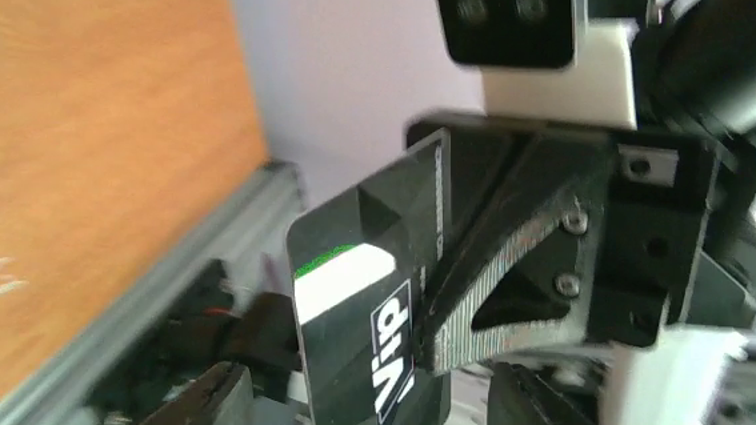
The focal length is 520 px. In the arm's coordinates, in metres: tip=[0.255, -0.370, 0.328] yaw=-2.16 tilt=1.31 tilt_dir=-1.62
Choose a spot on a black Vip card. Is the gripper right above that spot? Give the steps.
Black Vip card: at (366, 249)
Where the gripper would land: (344, 387)
Gap right in the image ≈ -0.003 m
Gap up in the image ≈ 0.026 m
Image right, in the arm's axes = (cos(yaw), sin(yaw)) = (cos(-2.16), sin(-2.16)) = (-0.556, -0.831)
Image up, in the arm's axes = (-sin(yaw), cos(yaw)) = (0.831, -0.556)
Move = gap right × image right + gap up × image up = -0.003 × (-0.556, -0.831) + 0.026 × (0.831, -0.556) = (0.023, -0.012) m
New position = tip + move = (0.255, -0.370) + (0.023, -0.012) = (0.278, -0.382) m
Distance to move = √(0.023² + (-0.012)²) = 0.026 m
Lined up (within 0.02 m)? 0.026 ≥ 0.02, so no
